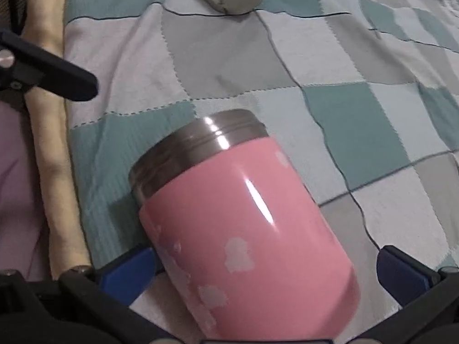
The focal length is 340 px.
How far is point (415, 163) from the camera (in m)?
0.34
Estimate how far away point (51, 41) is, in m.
0.20
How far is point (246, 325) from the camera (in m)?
0.13
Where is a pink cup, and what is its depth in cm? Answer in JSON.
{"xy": [252, 257], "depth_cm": 12.9}
